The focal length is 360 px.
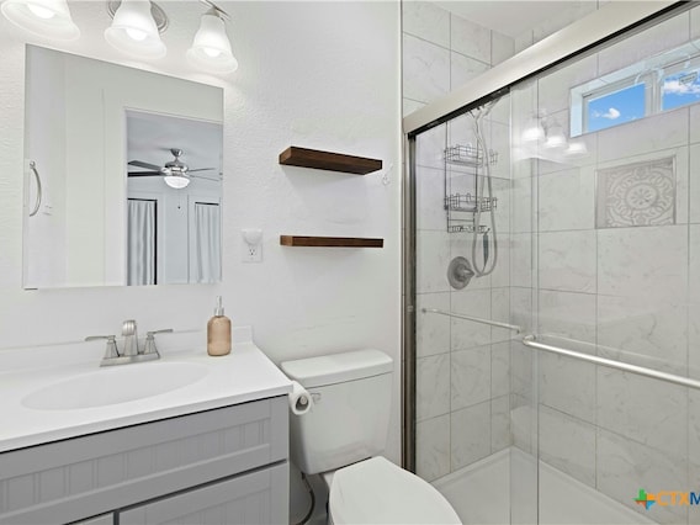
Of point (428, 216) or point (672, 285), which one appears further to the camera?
point (428, 216)

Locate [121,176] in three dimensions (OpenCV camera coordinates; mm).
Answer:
(-761, -285, 1194)

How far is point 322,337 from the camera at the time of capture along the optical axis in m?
1.56

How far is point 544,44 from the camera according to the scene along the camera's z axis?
1159mm

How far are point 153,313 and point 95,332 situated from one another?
17 centimetres

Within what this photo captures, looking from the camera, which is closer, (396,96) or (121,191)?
(121,191)

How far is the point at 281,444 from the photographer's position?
3.23 ft

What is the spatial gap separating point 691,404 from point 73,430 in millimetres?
1701

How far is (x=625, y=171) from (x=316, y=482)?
1.64 metres

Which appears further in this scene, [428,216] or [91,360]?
[428,216]

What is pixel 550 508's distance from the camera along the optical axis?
1.36m

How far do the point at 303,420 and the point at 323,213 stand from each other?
0.83m

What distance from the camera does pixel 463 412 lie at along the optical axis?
1686 mm

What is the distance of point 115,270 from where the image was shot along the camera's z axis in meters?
1.18

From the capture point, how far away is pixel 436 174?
5.56ft

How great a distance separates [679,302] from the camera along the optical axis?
1.08 meters

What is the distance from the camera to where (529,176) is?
135cm

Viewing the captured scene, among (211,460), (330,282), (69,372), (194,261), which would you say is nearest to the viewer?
(211,460)

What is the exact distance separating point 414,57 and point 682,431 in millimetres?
1877

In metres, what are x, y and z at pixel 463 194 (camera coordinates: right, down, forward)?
(0.50, -0.30, 1.58)

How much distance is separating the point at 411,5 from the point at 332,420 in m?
1.98

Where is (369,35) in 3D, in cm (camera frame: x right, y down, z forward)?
(9, -108, 172)

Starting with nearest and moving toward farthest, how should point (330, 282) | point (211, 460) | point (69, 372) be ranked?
point (211, 460)
point (69, 372)
point (330, 282)
